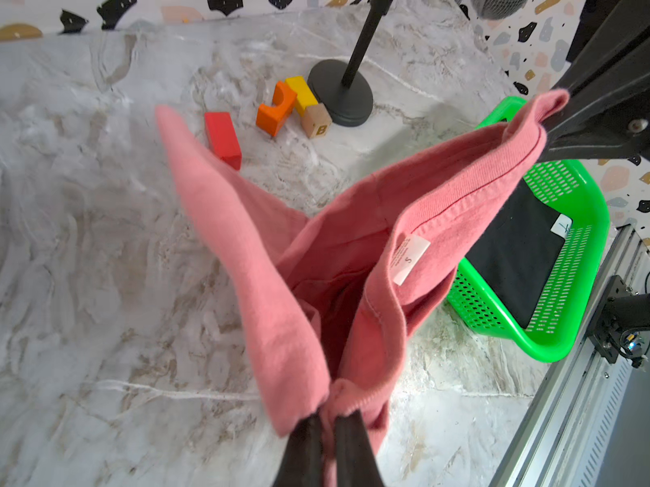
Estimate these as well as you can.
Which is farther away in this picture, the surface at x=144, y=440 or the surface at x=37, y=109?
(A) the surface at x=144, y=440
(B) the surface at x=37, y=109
B
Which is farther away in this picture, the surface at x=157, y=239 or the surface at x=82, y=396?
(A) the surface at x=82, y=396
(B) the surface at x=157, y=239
B
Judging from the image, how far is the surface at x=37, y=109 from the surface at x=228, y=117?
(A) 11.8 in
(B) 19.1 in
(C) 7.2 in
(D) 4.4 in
C
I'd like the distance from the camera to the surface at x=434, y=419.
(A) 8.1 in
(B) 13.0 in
B
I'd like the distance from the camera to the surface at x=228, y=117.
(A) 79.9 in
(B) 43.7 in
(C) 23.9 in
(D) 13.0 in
D
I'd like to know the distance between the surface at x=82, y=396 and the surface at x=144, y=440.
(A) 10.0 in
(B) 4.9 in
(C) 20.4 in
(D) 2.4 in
D
